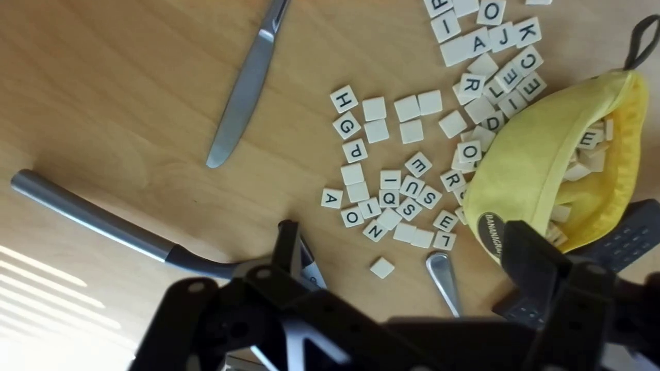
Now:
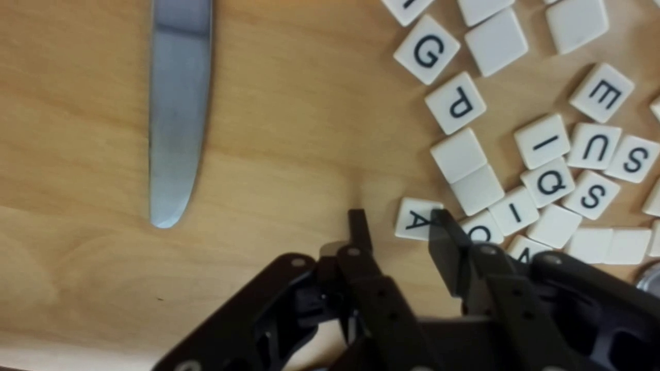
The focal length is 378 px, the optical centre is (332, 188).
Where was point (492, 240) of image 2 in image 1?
[357, 221]
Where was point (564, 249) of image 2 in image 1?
[393, 232]
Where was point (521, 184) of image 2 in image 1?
[377, 195]
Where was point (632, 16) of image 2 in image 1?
[435, 137]
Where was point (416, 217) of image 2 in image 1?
[330, 197]
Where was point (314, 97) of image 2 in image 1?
[295, 130]
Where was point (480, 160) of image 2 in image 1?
[361, 178]
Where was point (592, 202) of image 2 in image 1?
[408, 212]
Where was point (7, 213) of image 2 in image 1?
[140, 139]
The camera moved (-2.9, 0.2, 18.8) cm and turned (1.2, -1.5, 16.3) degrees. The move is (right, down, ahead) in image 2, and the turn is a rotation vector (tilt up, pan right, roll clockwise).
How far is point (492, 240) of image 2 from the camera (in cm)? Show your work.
Match in image 1: (357, 221)
Lens distortion: small
With the camera's turn undone = (357, 221) rotated by (-1.2, 1.5, -16.3) degrees = (376, 219)
Disparity in x = 376 − 492 = -116 px
Pixels from centre = 376 − 332 = 44 px
Depth = (focal length × move right − pixels from centre × move ahead) / disparity = (378 × (-2.9) − 44 × 18.8) / (-116) = (-1096.2 − 827.2) / (-116) = -1923.4 / (-116) = 16.6 cm
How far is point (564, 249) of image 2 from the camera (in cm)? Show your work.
Match in image 1: (393, 232)
Lens distortion: small
With the camera's turn undone = (393, 232) rotated by (-1.2, 1.5, -16.3) degrees = (414, 220)
Disparity in x = 414 − 564 = -150 px
Pixels from centre = 414 − 332 = 82 px
Depth = (focal length × move right − pixels from centre × move ahead) / disparity = (378 × (-2.9) − 82 × 18.8) / (-150) = (-1096.2 − 1541.6) / (-150) = -2637.8 / (-150) = 17.6 cm
